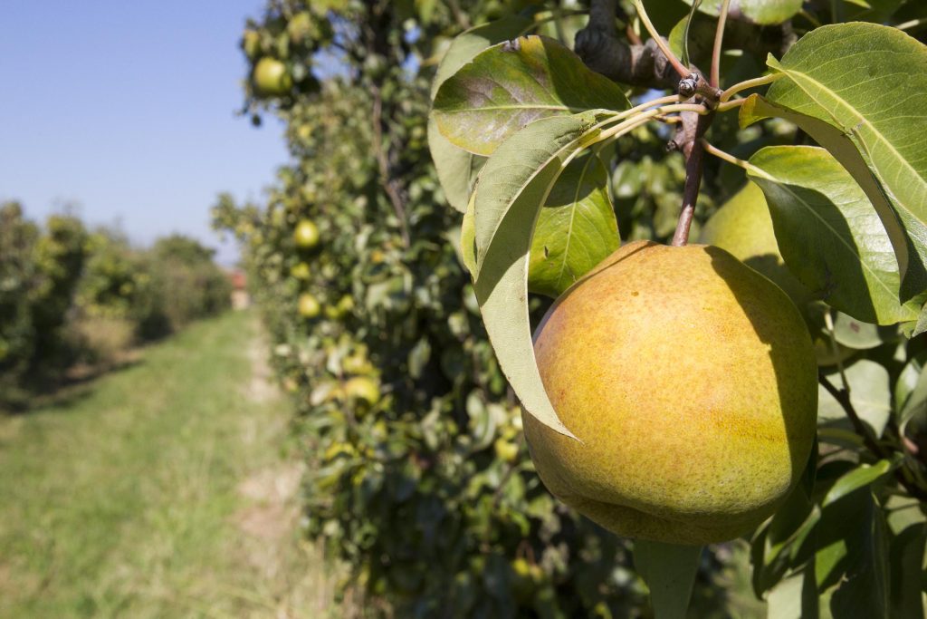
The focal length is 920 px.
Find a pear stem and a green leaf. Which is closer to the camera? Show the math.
Pear stem: pixel (692, 171), depth ≈ 26.1 cm
Green leaf: pixel (512, 244), depth ≈ 23.4 cm
Depths: 23.4 < 26.1
Closer: green leaf
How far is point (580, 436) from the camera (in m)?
0.25
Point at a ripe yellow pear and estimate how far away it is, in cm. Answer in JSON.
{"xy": [674, 394], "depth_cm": 24.1}
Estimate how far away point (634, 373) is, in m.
0.25
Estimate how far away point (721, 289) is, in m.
0.25
